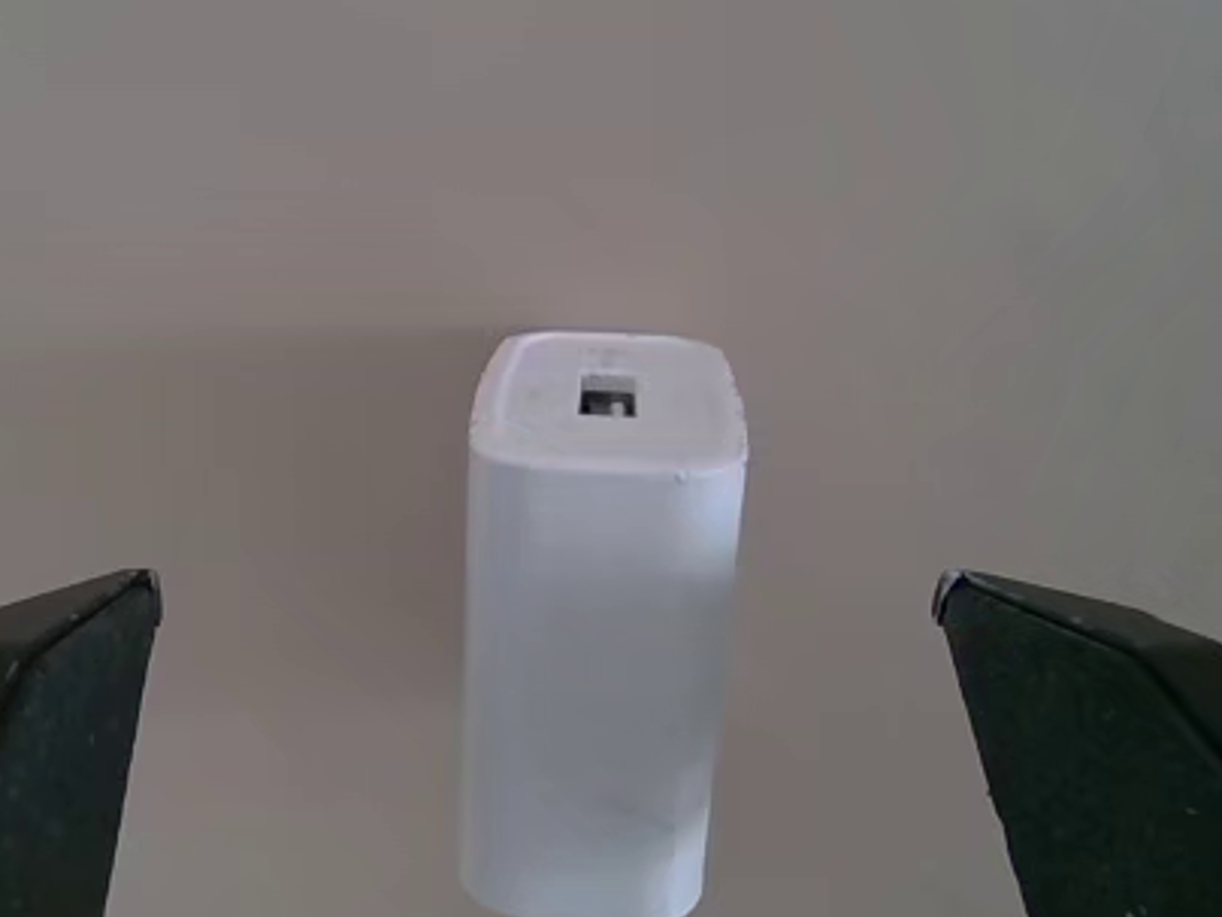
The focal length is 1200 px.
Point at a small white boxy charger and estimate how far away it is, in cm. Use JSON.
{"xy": [609, 440], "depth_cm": 10.7}
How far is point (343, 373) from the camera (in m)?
0.147
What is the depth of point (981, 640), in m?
0.098
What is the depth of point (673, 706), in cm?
10.7
